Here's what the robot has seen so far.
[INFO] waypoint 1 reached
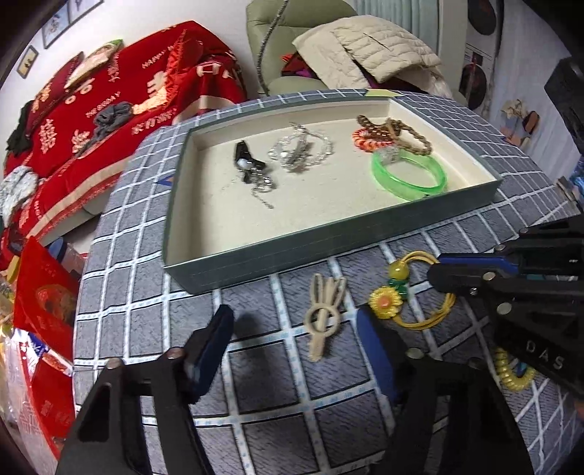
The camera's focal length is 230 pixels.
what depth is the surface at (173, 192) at about 0.155 m
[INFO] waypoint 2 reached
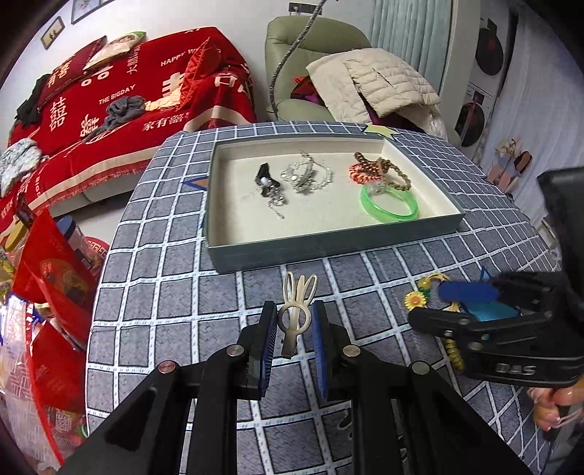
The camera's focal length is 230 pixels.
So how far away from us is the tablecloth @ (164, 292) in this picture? about 0.174 m
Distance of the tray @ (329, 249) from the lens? about 0.200 m
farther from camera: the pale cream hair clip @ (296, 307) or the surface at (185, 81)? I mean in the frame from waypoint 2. the surface at (185, 81)
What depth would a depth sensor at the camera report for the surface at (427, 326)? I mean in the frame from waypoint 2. about 0.135 m
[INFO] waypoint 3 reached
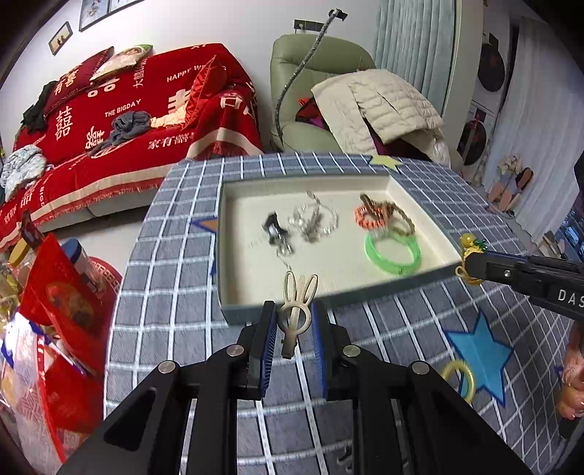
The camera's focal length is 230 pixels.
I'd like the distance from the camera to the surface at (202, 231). about 0.284 m
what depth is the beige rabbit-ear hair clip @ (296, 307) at about 0.128 m
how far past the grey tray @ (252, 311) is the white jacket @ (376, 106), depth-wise about 0.438 m
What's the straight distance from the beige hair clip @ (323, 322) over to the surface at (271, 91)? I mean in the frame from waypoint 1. about 0.802 m
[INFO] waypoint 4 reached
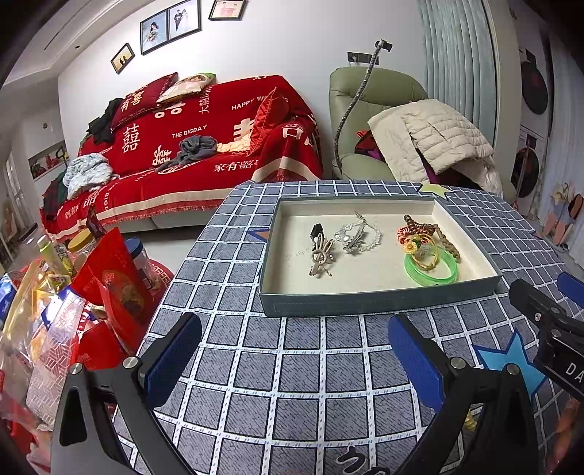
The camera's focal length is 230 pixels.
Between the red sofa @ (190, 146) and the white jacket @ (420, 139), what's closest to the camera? the white jacket
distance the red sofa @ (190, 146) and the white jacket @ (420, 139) about 1.253 m
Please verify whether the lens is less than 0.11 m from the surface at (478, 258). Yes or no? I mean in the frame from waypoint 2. no
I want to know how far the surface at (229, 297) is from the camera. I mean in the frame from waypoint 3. about 0.212 m
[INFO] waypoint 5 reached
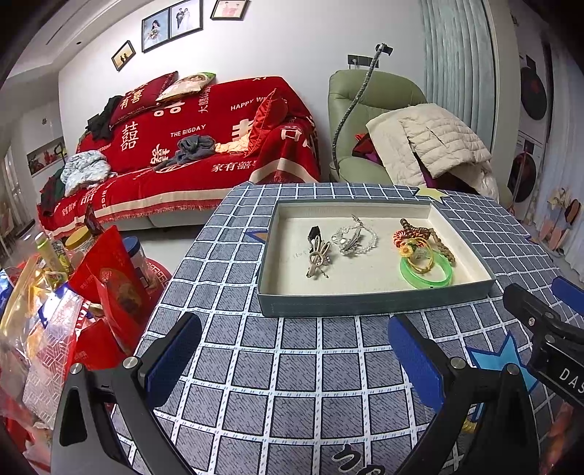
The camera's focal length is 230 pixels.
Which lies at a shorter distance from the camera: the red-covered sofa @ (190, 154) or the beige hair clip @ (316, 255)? the beige hair clip
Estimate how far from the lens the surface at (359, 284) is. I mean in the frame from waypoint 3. about 0.238 m
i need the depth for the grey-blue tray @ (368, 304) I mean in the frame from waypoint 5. about 0.212 m
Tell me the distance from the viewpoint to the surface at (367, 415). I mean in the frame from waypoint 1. about 0.091 m
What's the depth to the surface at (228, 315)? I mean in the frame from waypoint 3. about 0.183 m
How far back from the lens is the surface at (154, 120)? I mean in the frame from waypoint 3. about 1.003 m
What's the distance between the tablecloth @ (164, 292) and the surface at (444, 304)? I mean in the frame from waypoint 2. about 0.261 m
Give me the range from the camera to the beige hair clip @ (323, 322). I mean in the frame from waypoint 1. about 0.121 m
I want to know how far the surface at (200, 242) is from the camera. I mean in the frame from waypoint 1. about 0.163 m
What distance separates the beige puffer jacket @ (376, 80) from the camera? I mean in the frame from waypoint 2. about 0.571 m
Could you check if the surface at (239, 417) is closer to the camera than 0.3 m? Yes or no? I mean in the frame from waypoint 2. yes
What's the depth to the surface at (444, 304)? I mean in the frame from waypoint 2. about 0.180 m
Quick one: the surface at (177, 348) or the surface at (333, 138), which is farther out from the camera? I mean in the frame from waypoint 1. the surface at (333, 138)
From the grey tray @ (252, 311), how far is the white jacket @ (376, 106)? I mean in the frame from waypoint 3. about 0.766 m
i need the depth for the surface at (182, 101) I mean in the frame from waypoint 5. about 1.309 m
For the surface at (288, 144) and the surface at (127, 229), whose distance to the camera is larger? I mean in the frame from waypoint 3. the surface at (127, 229)
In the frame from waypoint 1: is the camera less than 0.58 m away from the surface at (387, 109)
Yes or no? yes
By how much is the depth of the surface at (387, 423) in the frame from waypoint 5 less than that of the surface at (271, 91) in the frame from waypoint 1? 0.516 m
